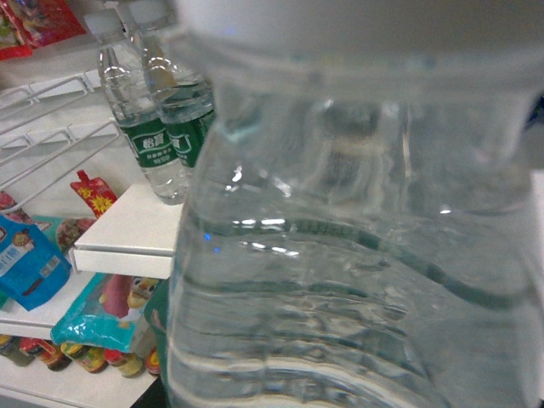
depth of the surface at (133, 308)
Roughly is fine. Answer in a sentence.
Along the camera's viewing axis, the surface at (133, 308) is 0.61 m out.
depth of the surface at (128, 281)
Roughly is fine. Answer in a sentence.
Along the camera's viewing axis, the surface at (128, 281) is 0.66 m out.
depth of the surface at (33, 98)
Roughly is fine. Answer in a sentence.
Along the camera's viewing axis, the surface at (33, 98) is 0.70 m out.
